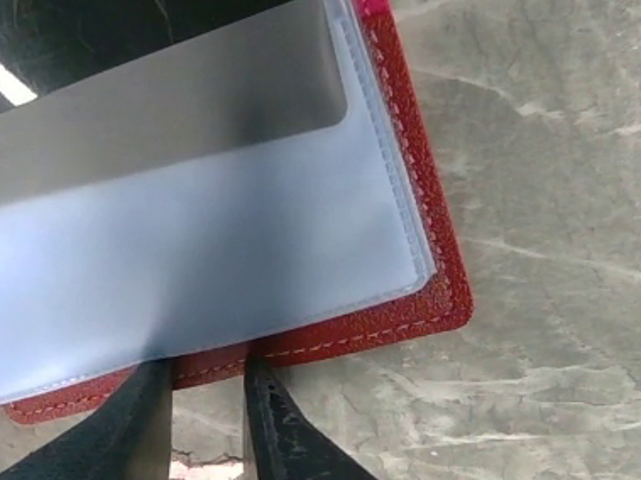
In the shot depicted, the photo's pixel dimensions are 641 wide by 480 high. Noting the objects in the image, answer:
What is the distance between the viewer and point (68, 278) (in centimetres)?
13.0

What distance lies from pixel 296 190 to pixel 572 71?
0.153 ft

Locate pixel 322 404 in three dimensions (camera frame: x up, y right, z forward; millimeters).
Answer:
(-35, 0, 152)

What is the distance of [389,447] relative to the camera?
0.511 ft

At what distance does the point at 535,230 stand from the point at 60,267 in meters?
0.085

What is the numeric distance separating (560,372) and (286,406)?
0.200ft

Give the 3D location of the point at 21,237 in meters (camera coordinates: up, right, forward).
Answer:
(0.001, -0.054, 0.128)

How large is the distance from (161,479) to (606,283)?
8.5cm

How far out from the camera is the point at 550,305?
0.138 metres

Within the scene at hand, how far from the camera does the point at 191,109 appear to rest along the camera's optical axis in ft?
0.384

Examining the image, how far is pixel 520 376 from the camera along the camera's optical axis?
0.145 meters

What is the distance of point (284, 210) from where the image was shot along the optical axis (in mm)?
124

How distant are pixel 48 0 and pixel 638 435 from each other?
0.135 meters

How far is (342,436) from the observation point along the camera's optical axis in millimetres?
155

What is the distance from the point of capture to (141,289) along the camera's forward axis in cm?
13.0

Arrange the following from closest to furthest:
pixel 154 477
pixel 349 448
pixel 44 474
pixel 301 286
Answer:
pixel 44 474
pixel 154 477
pixel 301 286
pixel 349 448

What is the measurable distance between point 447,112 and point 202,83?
4.0 centimetres

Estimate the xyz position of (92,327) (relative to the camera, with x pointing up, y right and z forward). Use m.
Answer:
(-0.016, -0.043, 0.133)

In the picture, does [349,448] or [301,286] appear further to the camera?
[349,448]

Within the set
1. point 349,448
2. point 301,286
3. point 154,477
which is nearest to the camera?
point 154,477

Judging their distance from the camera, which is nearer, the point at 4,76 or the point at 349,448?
the point at 4,76

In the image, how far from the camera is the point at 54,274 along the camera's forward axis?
0.130m

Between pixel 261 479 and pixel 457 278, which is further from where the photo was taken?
pixel 457 278
